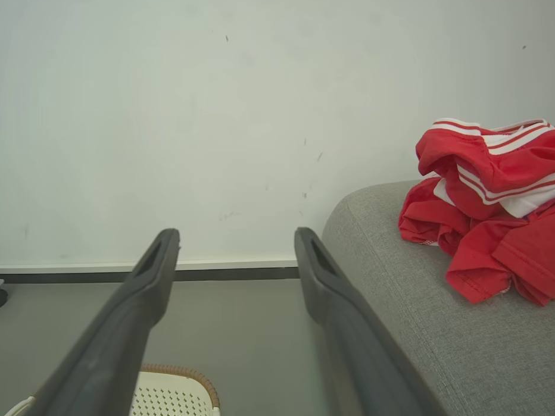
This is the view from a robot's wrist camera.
1. Camera distance of the seat near (460, 343)?
Somewhere near 25.0 cm.
2. What's the z-distance of the clothing near (515, 206) from the camera?
The clothing near (515, 206) sits about 27.0 cm away.
3. depth from camera for the spot at pixel (156, 112)
Roughly 59.3 cm.
4. Any idea how far the clothing near (515, 206) is from the seat near (460, 343)?
They're about 12.9 cm apart.
5. How far off is the spot at pixel (505, 72) from whoever took this picture?
58.6 cm, roughly.
